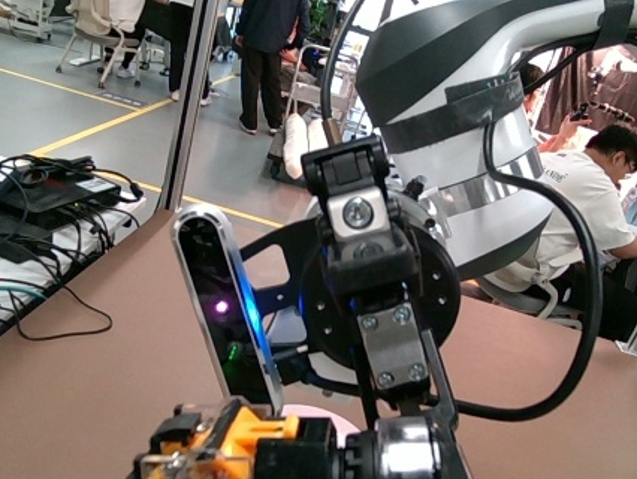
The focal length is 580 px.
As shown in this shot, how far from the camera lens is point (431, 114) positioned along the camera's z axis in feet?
1.27

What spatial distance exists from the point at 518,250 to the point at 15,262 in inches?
35.66

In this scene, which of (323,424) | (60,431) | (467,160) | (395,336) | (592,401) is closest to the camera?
(323,424)

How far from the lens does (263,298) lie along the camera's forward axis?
31.8cm

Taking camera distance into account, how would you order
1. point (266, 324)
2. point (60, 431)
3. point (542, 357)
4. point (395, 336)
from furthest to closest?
point (542, 357) > point (60, 431) > point (266, 324) > point (395, 336)

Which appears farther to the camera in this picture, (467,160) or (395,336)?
(467,160)

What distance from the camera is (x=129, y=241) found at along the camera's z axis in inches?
48.50

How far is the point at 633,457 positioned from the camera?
975mm

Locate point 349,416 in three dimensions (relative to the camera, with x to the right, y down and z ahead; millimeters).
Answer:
(47, 269, 871)

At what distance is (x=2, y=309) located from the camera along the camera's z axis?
905 millimetres

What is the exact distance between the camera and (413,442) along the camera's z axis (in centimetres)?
15.2

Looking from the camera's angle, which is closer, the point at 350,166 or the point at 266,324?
the point at 350,166

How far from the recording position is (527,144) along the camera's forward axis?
1.319ft

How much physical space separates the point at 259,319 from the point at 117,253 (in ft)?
3.12

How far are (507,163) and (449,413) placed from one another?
0.20 m

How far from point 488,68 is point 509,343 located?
988mm

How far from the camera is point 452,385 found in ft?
3.41

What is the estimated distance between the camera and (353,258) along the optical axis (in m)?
0.26

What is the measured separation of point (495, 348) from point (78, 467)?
2.802 ft

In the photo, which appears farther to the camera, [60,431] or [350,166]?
[60,431]

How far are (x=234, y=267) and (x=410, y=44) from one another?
20.7 cm

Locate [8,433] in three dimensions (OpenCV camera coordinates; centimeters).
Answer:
(-36.6, 22.9, 69.0)

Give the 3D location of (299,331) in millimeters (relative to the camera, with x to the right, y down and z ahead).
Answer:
(-10, 50, 317)
